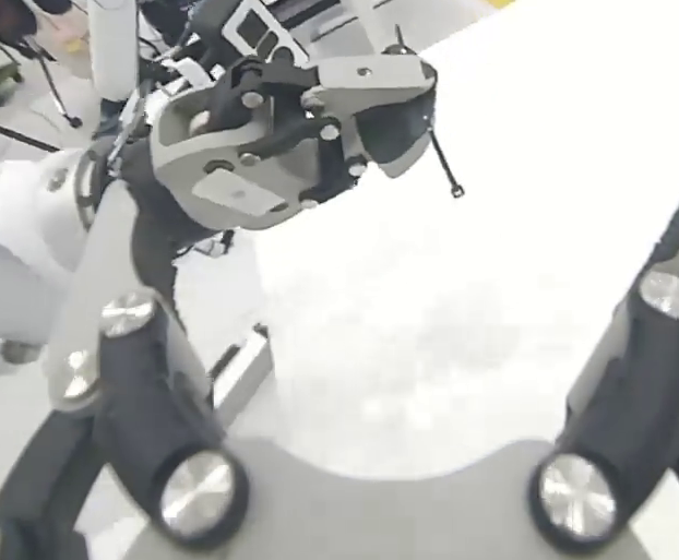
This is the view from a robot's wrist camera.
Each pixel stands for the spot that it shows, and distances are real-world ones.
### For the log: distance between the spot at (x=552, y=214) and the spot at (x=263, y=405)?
990 millimeters

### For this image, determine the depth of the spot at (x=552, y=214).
357 millimeters

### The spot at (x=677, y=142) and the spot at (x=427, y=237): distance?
208 millimeters

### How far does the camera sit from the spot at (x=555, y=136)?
391 millimeters

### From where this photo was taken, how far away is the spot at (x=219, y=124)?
200 millimeters

